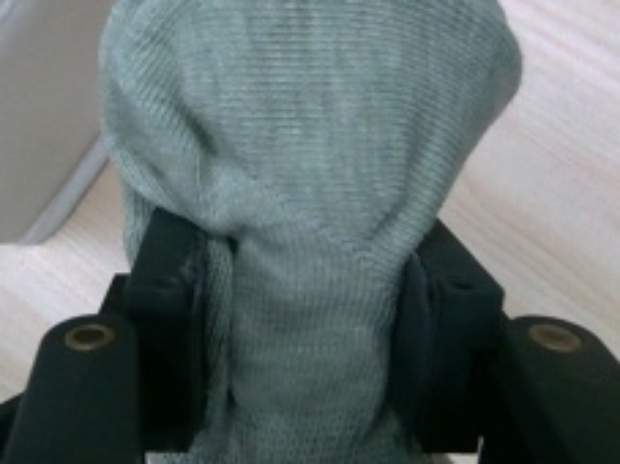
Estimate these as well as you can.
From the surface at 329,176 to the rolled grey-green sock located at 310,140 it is 0.2 in.
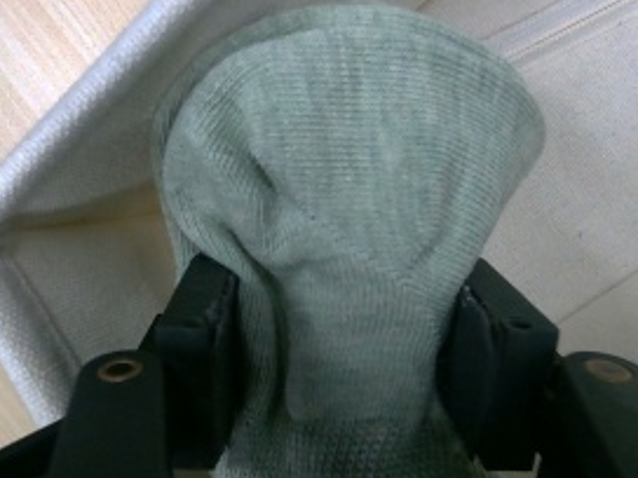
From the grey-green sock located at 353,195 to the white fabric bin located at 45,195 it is 1.9 in.
